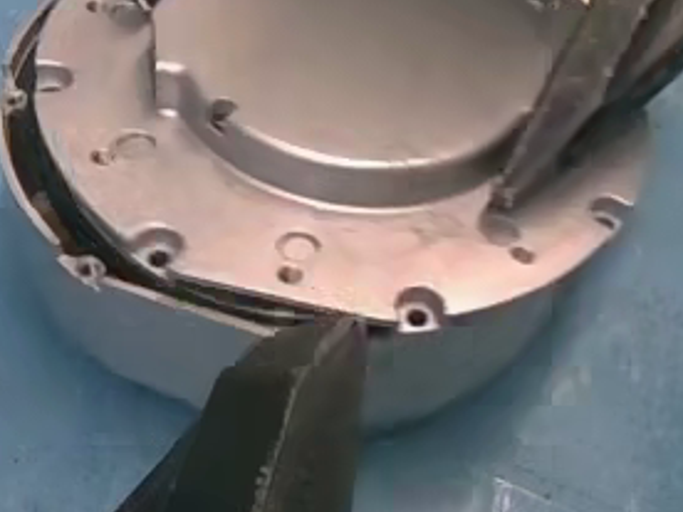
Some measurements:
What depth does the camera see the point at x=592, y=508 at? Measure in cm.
15.3 cm
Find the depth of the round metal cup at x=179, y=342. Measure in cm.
13.7 cm
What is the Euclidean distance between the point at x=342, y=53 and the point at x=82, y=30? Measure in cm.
4.0 cm
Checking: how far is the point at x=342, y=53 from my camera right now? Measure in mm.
147 mm
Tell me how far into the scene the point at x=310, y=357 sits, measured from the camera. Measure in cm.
8.8 cm
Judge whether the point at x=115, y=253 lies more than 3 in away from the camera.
yes
